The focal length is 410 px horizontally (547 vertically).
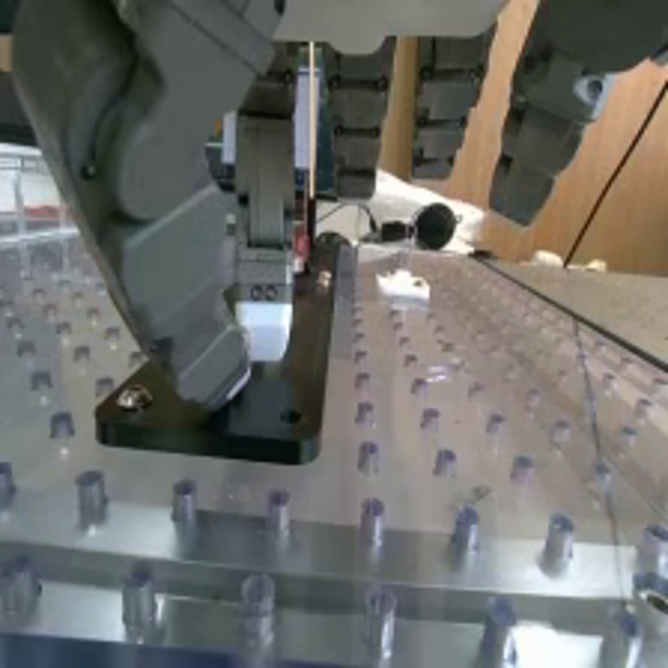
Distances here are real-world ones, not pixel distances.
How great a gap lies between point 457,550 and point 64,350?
17.4 centimetres

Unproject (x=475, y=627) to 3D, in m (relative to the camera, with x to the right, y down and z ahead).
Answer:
(0.028, 0.046, 0.083)

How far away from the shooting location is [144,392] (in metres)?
0.134

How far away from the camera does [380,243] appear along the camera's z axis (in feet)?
3.879

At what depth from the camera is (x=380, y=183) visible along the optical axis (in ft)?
3.953

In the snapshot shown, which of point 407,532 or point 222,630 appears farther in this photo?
point 407,532

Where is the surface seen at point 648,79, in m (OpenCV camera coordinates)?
(2.027, -1.249, 2.652)

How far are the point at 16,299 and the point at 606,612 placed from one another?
294 millimetres

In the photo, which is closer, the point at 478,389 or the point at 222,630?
the point at 222,630

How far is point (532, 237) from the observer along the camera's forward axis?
2691 millimetres

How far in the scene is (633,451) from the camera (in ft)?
0.475

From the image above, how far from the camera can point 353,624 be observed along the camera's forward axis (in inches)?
3.23

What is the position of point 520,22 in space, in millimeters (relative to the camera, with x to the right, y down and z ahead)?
(1147, -1474, 2552)

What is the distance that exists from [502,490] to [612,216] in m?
3.380

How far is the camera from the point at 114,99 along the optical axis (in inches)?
2.50

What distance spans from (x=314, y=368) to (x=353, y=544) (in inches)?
2.68

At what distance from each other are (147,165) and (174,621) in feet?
0.210

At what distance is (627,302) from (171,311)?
0.423 metres

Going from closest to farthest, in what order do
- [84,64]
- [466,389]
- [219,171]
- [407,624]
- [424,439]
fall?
[84,64] → [407,624] → [424,439] → [466,389] → [219,171]

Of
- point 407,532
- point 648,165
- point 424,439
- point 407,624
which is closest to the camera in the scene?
point 407,624

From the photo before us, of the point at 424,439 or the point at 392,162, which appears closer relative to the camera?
the point at 424,439

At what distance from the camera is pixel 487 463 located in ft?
0.432

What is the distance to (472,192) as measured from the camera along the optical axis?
8.840 feet
